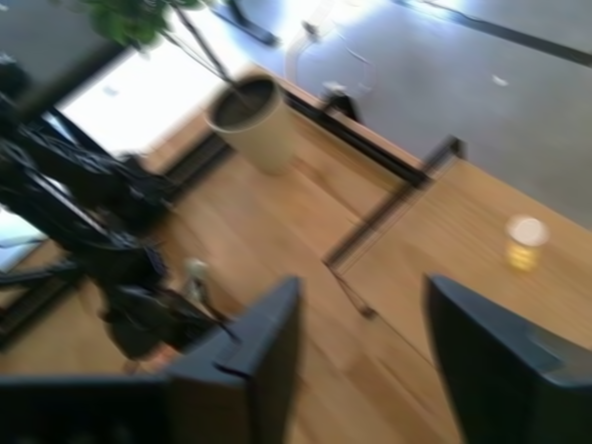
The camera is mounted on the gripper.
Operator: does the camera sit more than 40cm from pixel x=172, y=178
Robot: Yes
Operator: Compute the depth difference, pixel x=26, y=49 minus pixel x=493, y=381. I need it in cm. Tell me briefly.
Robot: 100.3cm farther.
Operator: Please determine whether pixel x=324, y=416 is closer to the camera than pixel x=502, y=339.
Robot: No
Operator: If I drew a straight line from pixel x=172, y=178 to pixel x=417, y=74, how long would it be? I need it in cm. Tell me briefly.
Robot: Close to 156.2cm.
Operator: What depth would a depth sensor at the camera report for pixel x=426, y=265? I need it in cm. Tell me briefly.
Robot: Roughly 40.6cm.
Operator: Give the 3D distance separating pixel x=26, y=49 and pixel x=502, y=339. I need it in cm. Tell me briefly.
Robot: Around 131.6cm, point to point.
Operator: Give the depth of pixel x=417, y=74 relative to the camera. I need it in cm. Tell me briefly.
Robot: It's roughly 195.8cm from the lens.
